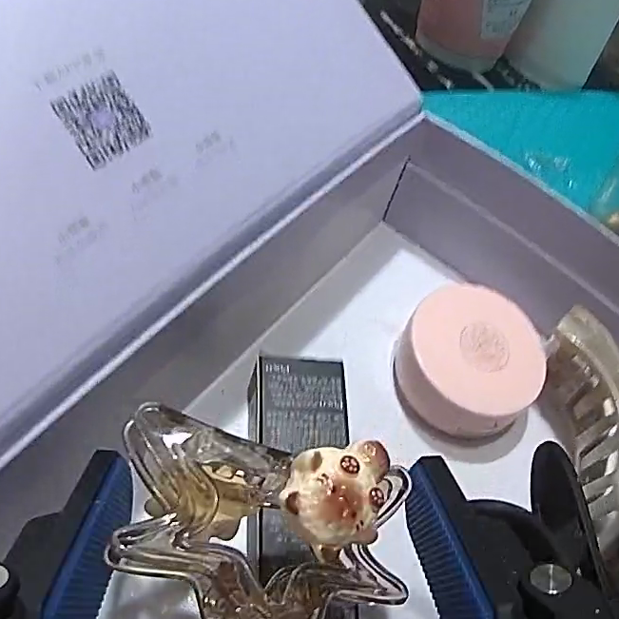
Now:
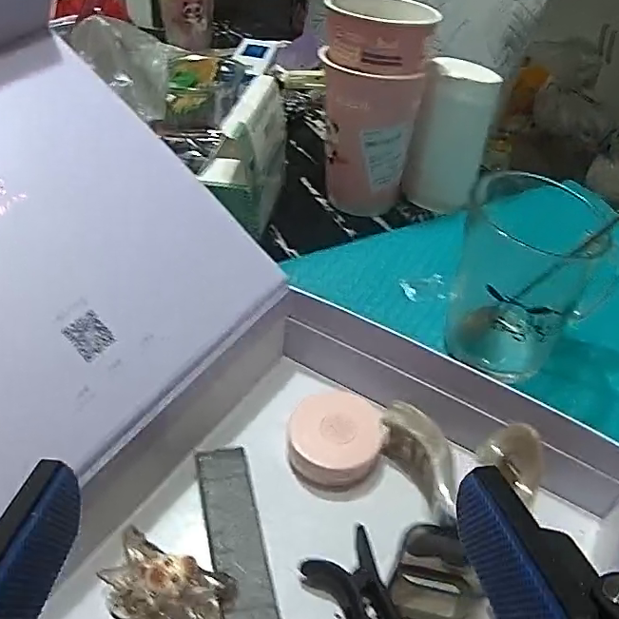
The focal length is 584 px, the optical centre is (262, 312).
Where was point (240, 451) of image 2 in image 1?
[336, 367]
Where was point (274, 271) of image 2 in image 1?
[405, 84]
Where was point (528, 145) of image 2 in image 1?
hidden
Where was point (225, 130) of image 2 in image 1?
out of view
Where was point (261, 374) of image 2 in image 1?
[353, 243]
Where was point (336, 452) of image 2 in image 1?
[478, 385]
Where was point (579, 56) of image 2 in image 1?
out of view
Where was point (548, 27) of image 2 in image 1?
out of view
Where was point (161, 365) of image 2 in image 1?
[230, 195]
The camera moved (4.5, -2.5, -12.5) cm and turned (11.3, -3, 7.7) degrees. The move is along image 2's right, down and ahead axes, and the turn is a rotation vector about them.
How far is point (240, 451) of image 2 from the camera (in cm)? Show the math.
Match in image 1: (336, 367)
Lens distortion: small
With the camera's turn undone = (336, 367) rotated by (-11.3, 3, -7.7) degrees = (386, 474)
Disparity in x = 386 - 240 = 146 px
Pixels from centre = 386 - 262 = 124 px
Depth = (focal length * move right - pixels from centre * move ahead) / disparity = (584 * 4.5 - 124 * (-12.5)) / 146 = (2628 - (-1550)) / 146 = 4178 / 146 = 28.6 cm
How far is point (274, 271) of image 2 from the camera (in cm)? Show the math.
Match in image 1: (405, 84)
Lens distortion: too large to triangulate
Estimated depth ≈ 32.4 cm
